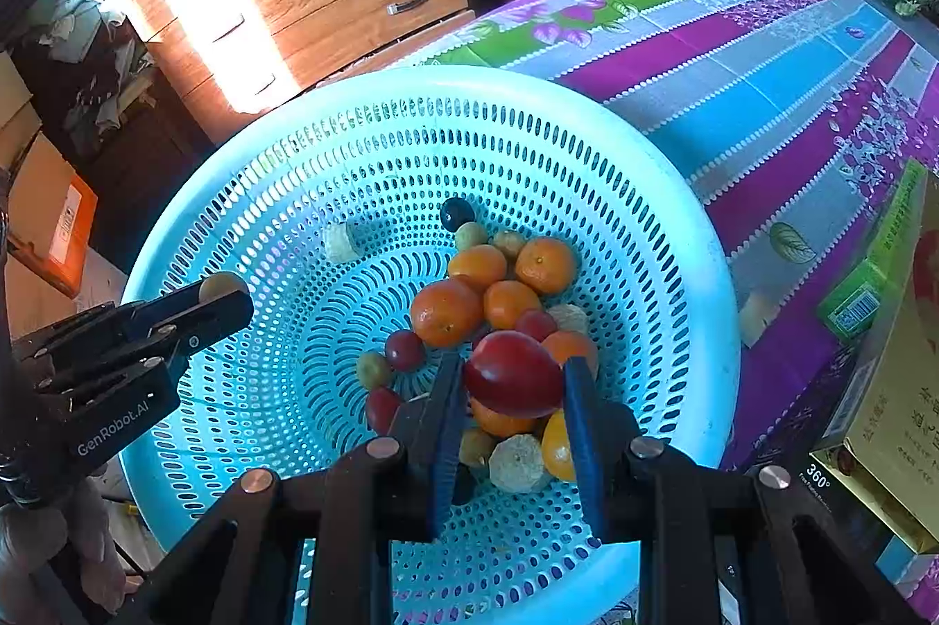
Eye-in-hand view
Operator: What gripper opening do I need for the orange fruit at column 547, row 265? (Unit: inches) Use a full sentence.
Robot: In reality, the orange fruit at column 547, row 265 is 1.5 in wide.
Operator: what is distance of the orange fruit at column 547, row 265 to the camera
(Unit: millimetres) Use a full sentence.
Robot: Along the camera's viewing axis, the orange fruit at column 547, row 265 is 273 mm out.
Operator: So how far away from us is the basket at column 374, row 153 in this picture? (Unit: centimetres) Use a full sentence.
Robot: Measured from the camera, the basket at column 374, row 153 is 28.8 cm away.
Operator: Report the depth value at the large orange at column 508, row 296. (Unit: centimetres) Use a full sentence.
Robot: The distance between the lens and the large orange at column 508, row 296 is 26.0 cm.
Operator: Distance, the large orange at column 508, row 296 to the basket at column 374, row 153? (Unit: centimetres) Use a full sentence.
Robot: distance from the large orange at column 508, row 296 to the basket at column 374, row 153 is roughly 14.1 cm
